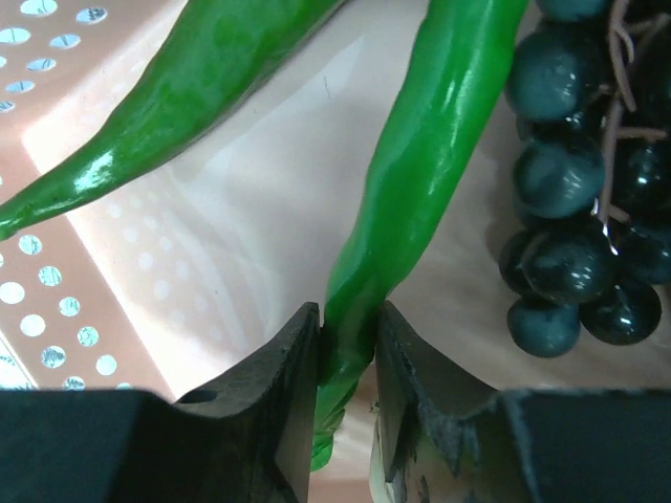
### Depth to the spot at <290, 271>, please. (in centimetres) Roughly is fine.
16 cm

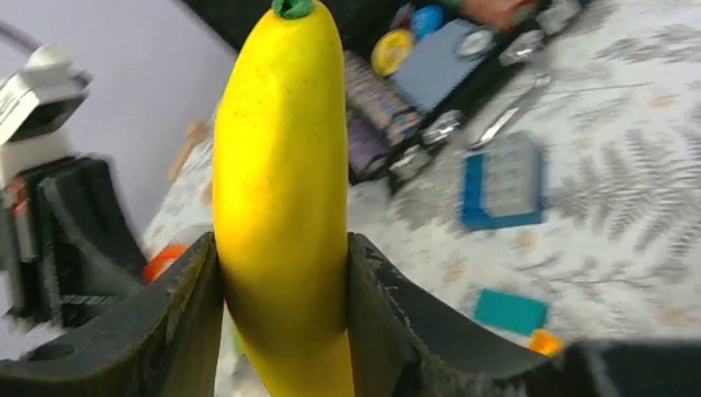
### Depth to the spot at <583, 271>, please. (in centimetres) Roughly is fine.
42 cm

